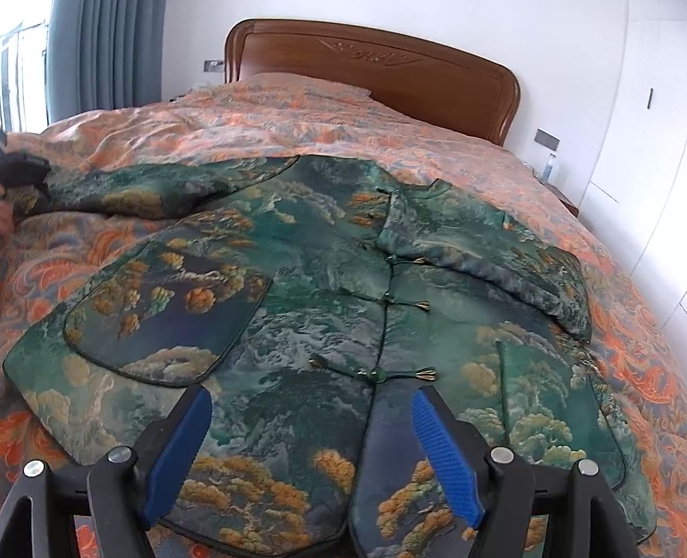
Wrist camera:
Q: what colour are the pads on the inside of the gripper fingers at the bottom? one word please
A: blue
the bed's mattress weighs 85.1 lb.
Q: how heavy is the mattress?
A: the mattress weighs 85.1 lb.
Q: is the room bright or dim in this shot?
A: it's fairly bright, with daylight coming in from the left.
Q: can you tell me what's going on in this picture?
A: a patterned jacket with knotted fastenings is laid out on a bed, with one sleeve folded over and gripper fingers in the foreground.
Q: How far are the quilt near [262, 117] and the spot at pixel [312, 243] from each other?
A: 80.2 cm
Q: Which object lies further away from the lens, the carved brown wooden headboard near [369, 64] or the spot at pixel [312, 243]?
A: the carved brown wooden headboard near [369, 64]
